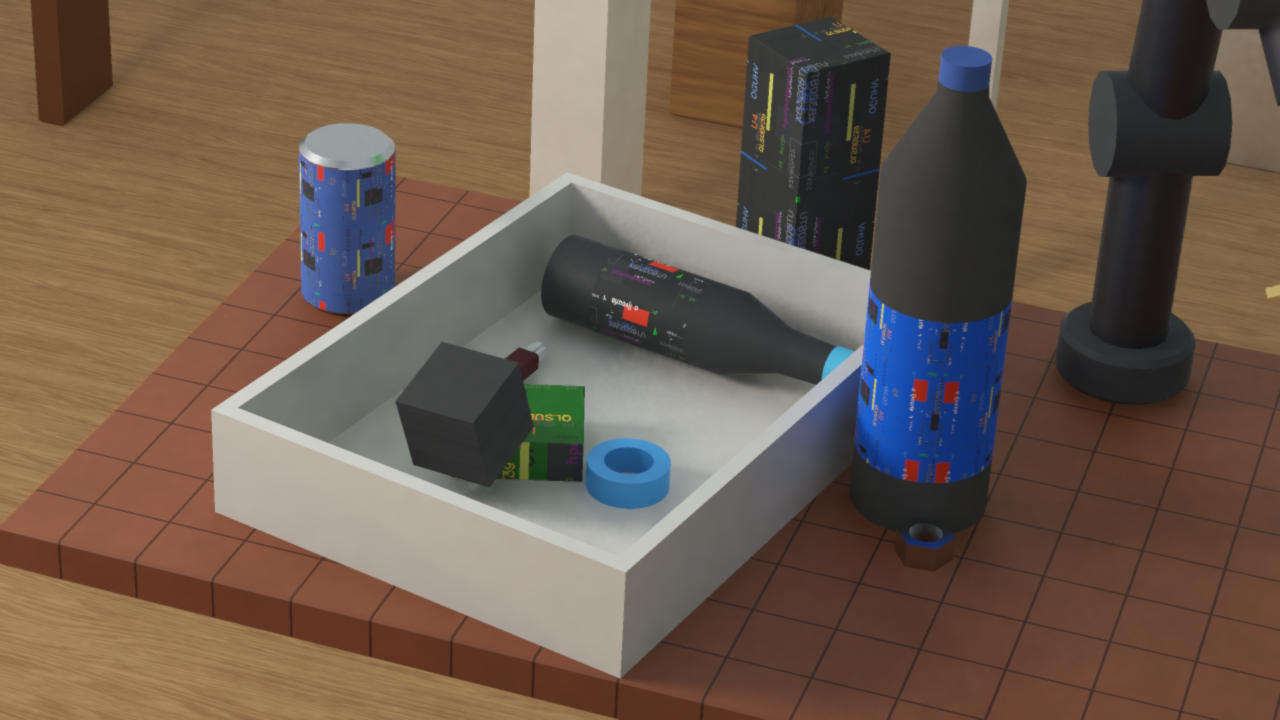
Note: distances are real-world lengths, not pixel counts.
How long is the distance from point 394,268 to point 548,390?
0.665ft

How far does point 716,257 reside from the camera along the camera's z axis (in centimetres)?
201.4

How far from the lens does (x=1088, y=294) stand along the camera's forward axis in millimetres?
3697

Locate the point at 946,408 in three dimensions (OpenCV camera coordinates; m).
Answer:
(0.188, 0.030, 1.773)

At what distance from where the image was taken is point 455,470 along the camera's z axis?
180.5cm

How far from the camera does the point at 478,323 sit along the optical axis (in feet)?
6.567

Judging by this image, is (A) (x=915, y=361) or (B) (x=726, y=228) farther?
(B) (x=726, y=228)

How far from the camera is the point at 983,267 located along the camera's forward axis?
1.727 m

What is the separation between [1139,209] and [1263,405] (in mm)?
174

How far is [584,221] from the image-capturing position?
2.064 metres

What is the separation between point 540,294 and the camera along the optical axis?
206.0 cm

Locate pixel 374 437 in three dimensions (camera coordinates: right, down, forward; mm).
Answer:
(-173, 51, 1887)

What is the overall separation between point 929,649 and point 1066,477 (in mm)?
223

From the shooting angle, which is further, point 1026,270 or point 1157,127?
point 1026,270

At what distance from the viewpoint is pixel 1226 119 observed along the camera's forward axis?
1.878 meters

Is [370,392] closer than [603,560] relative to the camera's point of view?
No

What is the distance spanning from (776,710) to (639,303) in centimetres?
39.5
